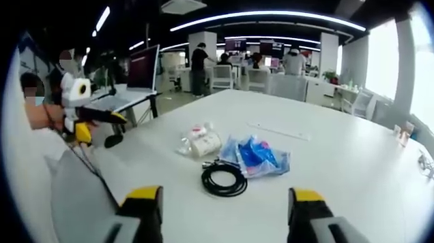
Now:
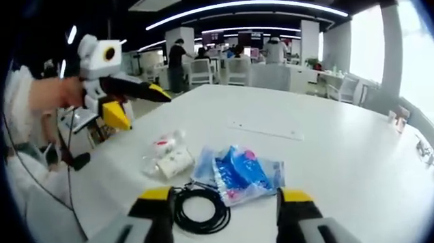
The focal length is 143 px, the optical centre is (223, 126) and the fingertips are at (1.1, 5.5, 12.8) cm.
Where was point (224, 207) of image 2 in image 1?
[243, 179]
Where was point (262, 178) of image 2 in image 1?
[273, 161]
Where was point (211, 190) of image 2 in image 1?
[233, 167]
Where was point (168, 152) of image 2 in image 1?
[202, 137]
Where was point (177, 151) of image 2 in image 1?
[209, 136]
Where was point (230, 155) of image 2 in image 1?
[250, 142]
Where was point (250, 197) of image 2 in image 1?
[263, 172]
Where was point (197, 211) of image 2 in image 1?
[222, 179]
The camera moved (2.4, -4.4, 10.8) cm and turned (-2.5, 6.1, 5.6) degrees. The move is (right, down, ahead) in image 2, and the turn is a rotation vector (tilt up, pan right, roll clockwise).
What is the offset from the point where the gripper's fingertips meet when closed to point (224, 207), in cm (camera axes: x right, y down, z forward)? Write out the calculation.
Same point in image 1: (243, 179)
Lens distortion: too large to triangulate
Depth by eye ~ 24.8 cm
Right of the camera ~ 0.3 cm
Down from the camera ~ 16.0 cm
Offset = (right, down, depth) - fingertips = (0.3, 16.0, 24.8) - (1.1, 5.5, 12.8) = (-0.8, 10.5, 12.0) cm
Between the fingers? no
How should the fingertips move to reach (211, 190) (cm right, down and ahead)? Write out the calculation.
Same point in image 1: (233, 167)
Lens distortion: too large to triangulate
Depth by eye ~ 28.5 cm
Right of the camera ~ -2.6 cm
Down from the camera ~ 13.9 cm
Offset = (right, down, depth) - fingertips = (-2.6, 13.9, 28.5) - (1.1, 5.5, 12.8) = (-3.7, 8.4, 15.7) cm
Between the fingers? no
